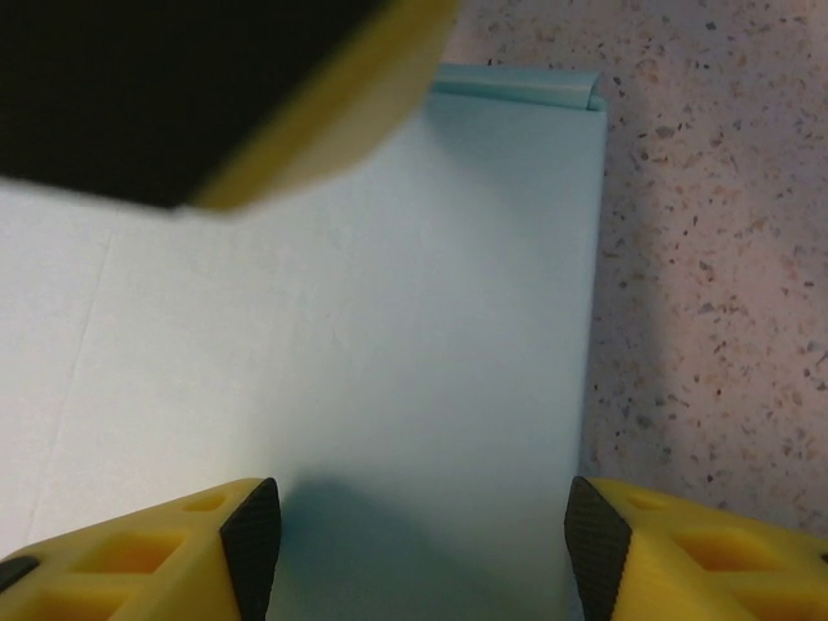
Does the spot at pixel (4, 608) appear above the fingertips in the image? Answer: No.
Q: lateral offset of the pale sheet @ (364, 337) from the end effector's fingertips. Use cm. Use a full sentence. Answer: With respect to the gripper tips, the lateral displacement of the pale sheet @ (364, 337) is 1.3 centimeters left.
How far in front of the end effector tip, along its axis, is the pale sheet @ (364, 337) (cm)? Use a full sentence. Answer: The axial distance from the jaws to the pale sheet @ (364, 337) is 2.9 centimeters.
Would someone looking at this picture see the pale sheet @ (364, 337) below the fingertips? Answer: No.
